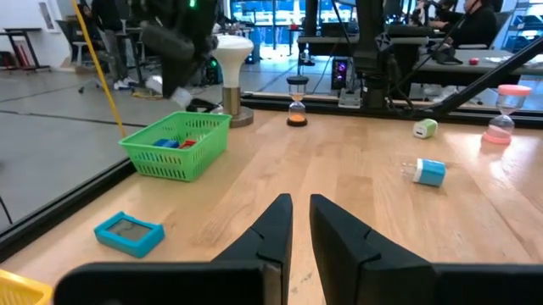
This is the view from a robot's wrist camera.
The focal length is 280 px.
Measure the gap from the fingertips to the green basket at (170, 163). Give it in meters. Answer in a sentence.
From the fingertips, the distance to the green basket at (170, 163) comes to 0.299 m.

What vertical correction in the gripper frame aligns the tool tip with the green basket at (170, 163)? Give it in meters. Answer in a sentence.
The gripper's vertical error to the green basket at (170, 163), expressed in its own frame, is 0.082 m down.

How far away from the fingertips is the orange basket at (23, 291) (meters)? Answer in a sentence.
The straight-line distance between the gripper tips and the orange basket at (23, 291) is 0.187 m.

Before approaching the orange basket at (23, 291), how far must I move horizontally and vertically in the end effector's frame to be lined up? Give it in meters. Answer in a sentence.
To line the gripper up with the orange basket at (23, 291) in its own frame, it should move 0.165 m left and 0.082 m down.

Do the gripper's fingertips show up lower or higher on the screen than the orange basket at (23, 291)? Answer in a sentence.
In the camera image, the gripper's fingertips appear higher than the orange basket at (23, 291).

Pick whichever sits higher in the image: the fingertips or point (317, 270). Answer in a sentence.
The fingertips are higher in the image.

